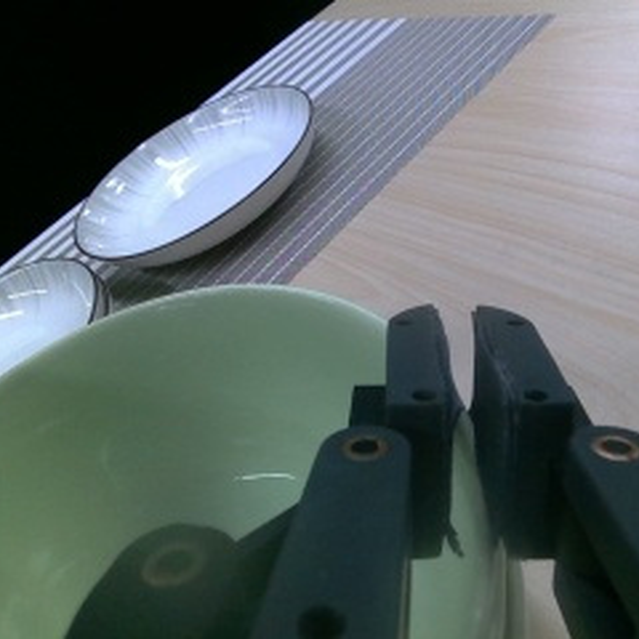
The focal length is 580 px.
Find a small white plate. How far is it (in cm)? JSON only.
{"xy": [211, 171], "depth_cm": 44.3}
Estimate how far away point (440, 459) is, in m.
0.078
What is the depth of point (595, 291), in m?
0.235
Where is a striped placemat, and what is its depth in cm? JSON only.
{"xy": [390, 73], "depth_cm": 44.2}
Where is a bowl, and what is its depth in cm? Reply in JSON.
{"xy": [155, 427], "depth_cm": 17.8}
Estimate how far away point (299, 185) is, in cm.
38.1
